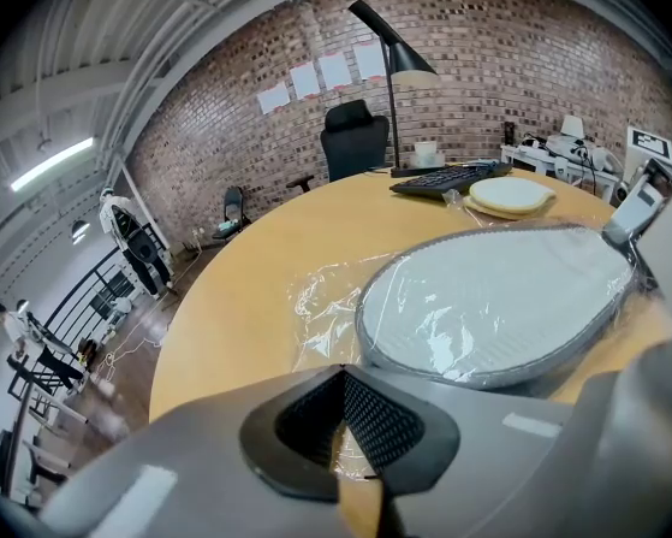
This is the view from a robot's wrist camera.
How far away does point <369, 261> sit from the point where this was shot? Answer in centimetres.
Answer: 20cm
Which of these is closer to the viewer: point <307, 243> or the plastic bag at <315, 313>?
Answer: the plastic bag at <315, 313>
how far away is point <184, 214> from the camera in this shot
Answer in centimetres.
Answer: 254cm
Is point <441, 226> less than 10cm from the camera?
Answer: nope
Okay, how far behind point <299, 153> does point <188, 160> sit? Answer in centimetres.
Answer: 28cm
